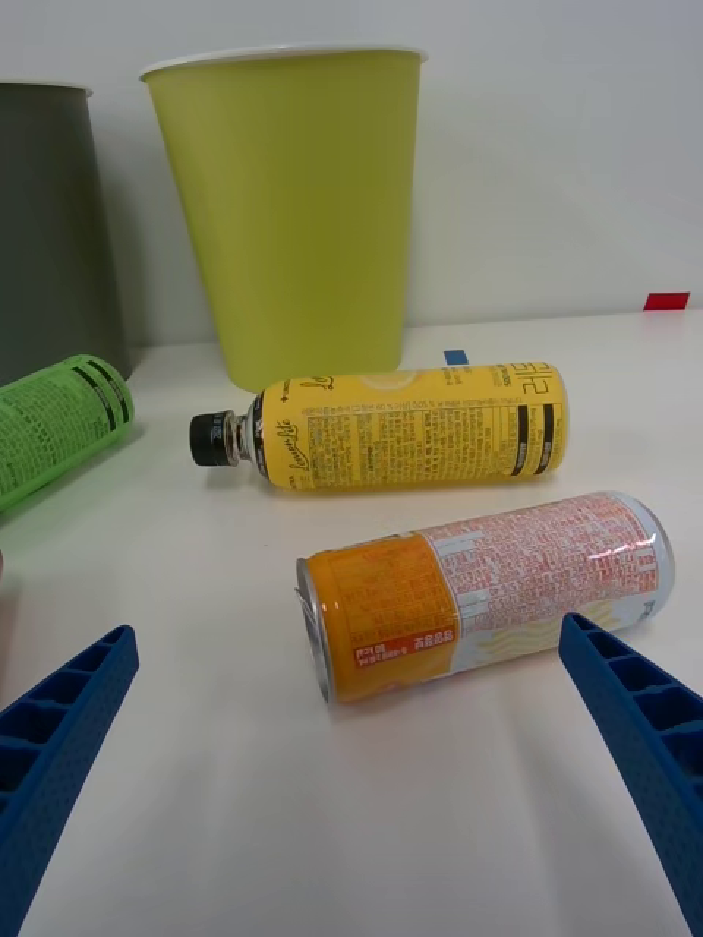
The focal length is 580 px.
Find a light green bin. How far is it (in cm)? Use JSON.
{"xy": [292, 207], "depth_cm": 38.6}
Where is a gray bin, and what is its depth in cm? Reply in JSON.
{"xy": [51, 221], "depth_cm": 42.6}
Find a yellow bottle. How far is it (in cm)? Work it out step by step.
Position in the image: (404, 426)
Endpoints: (190, 445), (567, 416)
Size in the image = sqrt((567 - 190)^2 + (445 - 416)^2) = 378 px
Actual size ≈ 20.5 cm
Depth = focal length * actual size / size in the image = 580 * 20.5 / 378 = 31.5 cm
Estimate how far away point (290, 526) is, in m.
0.31
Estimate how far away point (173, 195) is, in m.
0.54
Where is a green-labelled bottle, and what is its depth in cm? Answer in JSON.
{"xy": [51, 423], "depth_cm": 34.4}
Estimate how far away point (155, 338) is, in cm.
61.1
